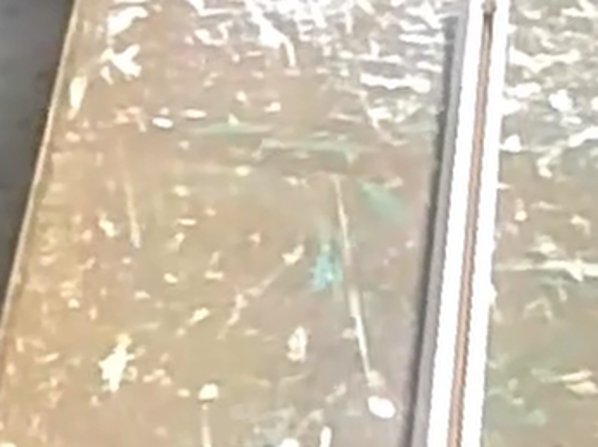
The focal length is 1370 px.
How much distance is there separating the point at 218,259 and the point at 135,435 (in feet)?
0.279

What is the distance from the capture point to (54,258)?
20.03 inches

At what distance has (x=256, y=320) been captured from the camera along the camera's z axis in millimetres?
499

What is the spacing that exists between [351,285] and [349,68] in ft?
0.411

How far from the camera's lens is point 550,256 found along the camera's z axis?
539 mm

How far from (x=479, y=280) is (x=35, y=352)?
156mm

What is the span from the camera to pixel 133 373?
0.478 m

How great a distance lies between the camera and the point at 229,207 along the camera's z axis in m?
0.535

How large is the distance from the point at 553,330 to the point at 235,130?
0.504 feet

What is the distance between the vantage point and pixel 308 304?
19.94 inches

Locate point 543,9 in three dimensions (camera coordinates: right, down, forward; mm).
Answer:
(113, -99, 643)

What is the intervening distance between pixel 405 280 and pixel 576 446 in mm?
90

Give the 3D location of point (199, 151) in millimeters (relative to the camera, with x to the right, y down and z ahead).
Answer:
(-40, -29, 555)

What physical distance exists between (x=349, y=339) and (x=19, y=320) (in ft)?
0.391

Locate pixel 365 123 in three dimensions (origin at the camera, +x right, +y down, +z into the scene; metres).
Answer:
(0.028, -0.042, 0.578)

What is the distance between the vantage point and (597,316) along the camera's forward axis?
0.521 metres

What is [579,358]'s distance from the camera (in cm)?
50.5

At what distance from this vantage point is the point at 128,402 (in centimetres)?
46.9
